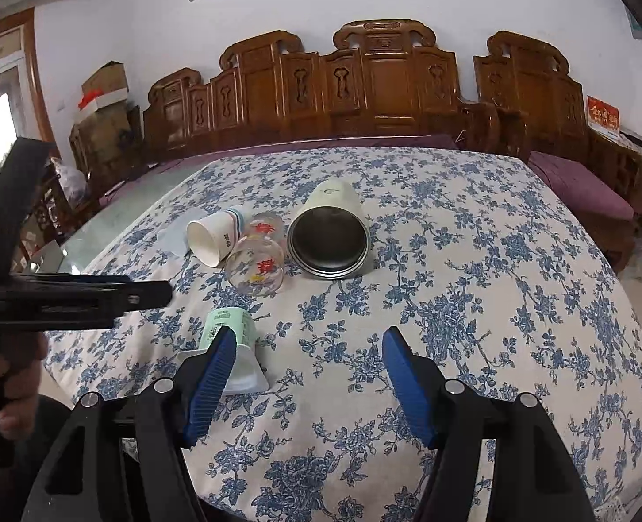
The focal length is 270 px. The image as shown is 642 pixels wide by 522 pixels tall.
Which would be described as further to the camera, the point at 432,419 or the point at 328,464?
the point at 328,464

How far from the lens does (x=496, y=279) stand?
0.940 ft

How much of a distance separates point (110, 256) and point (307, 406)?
525mm

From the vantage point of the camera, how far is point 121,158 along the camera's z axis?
1525mm

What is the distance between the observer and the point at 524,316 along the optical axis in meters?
0.23

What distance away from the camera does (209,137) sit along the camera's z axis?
1538mm

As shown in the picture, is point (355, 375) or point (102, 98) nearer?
point (355, 375)

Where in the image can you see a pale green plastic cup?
[243, 327]

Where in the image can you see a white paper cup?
(213,237)

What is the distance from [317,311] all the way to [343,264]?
0.07m

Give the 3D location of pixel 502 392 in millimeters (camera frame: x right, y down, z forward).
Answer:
(162, 116, 180)

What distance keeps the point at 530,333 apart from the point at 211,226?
413 millimetres

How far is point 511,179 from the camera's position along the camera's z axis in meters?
0.49

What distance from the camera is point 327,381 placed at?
0.22 meters

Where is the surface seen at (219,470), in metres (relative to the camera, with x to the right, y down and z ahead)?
(-0.080, 0.169, 0.160)

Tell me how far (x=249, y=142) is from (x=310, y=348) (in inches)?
59.62

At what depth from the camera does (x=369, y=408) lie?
7.77 inches

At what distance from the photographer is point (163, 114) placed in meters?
1.55

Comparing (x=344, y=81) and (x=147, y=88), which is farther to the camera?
(x=147, y=88)
